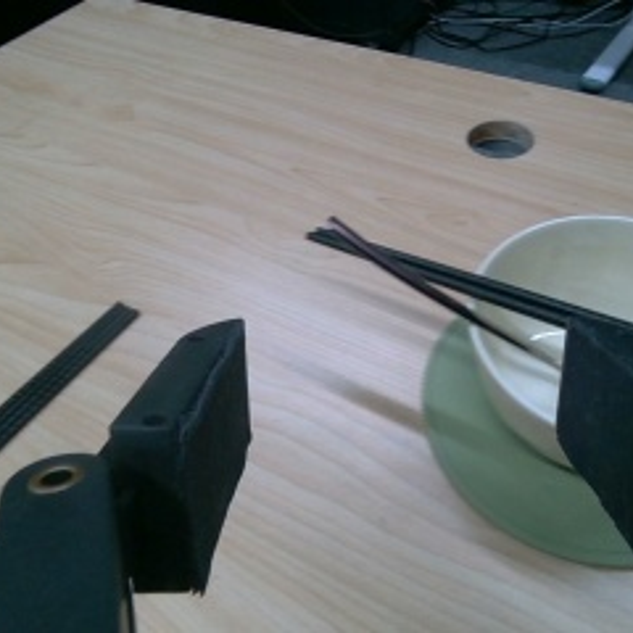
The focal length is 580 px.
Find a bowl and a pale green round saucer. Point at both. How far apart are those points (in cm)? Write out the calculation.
Bowl: at (626, 267), depth: about 27.6 cm
Pale green round saucer: at (528, 494), depth: about 25.5 cm
Offset in the image plane: about 11.6 cm
Depth offset = 27.6 - 25.5 = 2.1 cm
Straight-line distance = sqrt(offset in the image plane^2 + depth offset^2) = sqrt(11.6^2 + 2.1^2) = 11.8 cm
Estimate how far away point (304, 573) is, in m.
0.248
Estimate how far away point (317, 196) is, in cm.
40.7
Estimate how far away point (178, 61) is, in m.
0.556
